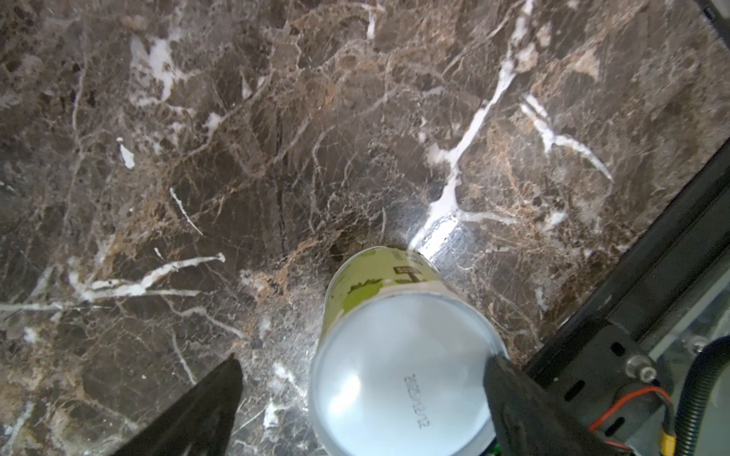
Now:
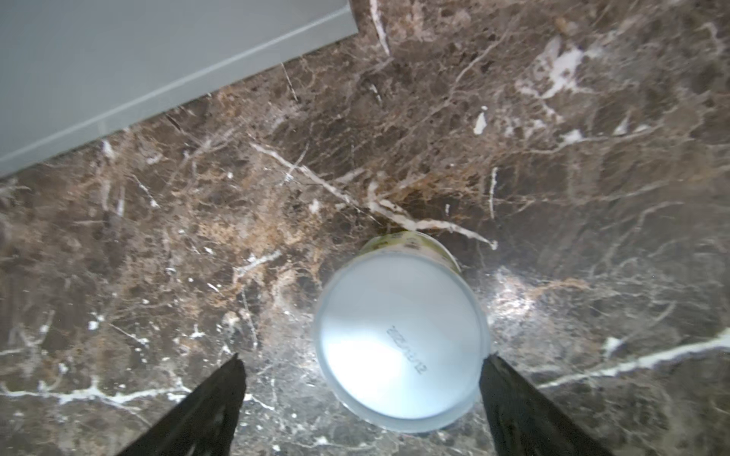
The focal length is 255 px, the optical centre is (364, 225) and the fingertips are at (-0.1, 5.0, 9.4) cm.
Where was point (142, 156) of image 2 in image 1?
out of view
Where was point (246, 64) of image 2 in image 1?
out of view
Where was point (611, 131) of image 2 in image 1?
[240, 97]
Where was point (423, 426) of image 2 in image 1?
out of view
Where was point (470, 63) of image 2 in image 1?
[74, 103]
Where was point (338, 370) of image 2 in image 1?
out of view
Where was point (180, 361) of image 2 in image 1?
out of view
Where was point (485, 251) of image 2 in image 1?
[218, 267]
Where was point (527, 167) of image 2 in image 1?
[196, 170]
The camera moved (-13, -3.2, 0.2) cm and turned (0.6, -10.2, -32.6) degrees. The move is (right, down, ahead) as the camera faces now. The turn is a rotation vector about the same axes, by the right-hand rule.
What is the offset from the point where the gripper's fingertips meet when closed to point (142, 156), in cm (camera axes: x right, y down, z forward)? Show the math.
Same point in image 1: out of view, so can't triangulate
Estimated depth ≈ 20.0 cm
Right of the camera ≈ -17.5 cm
Down from the camera ≈ -5.1 cm
Offset = (right, down, depth) − fingertips = (-17.5, -5.1, 20.0) − (-0.1, 5.0, 9.4) = (-17.4, -10.1, 10.6) cm
Would closing now pinch that exact spot? no
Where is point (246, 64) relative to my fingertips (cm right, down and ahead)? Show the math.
Same point in image 1: out of view, so can't triangulate
Estimated depth ≈ 16.2 cm
Right of the camera ≈ -7.5 cm
Down from the camera ≈ -9.6 cm
Offset = (right, down, depth) − fingertips = (-7.5, -9.6, 16.2) − (-0.1, 5.0, 9.4) = (-7.4, -14.6, 6.8) cm
Would closing now pinch that exact spot? no
